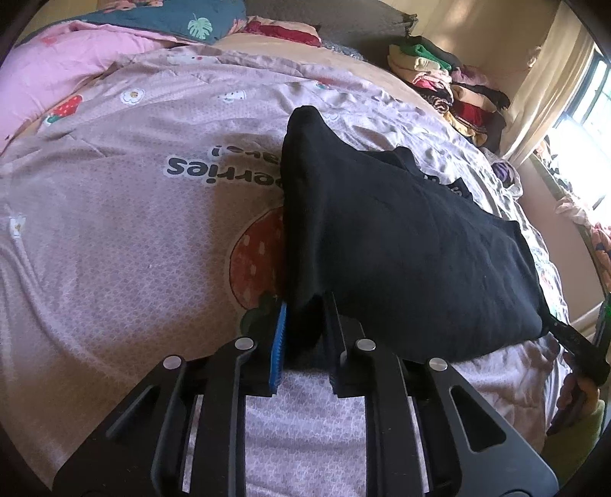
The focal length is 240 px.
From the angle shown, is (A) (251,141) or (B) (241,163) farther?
(A) (251,141)

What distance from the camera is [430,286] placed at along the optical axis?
0.148m

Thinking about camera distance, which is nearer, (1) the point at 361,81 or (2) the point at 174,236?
(2) the point at 174,236

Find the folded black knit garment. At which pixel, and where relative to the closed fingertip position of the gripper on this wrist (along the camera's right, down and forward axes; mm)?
(401,244), offset (70, -34, 29)

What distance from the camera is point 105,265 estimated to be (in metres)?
0.107

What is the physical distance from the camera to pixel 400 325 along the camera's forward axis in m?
0.131

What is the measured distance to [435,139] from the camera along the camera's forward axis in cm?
47.4

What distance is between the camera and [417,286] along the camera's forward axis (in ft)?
0.476

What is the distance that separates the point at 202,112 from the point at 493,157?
180.0 centimetres

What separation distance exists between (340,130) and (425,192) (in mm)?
140

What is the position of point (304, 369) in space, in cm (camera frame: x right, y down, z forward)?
(0.0, 6.8, 11.4)

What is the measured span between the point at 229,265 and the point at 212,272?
0.012 metres

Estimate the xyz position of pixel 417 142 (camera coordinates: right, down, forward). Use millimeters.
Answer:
(223, -201, 399)

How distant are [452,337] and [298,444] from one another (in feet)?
0.416

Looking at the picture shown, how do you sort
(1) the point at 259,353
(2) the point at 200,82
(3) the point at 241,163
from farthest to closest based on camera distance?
1. (2) the point at 200,82
2. (3) the point at 241,163
3. (1) the point at 259,353

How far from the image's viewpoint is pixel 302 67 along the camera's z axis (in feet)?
1.283

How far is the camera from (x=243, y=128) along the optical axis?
8.67 inches

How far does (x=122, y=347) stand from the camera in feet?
0.289
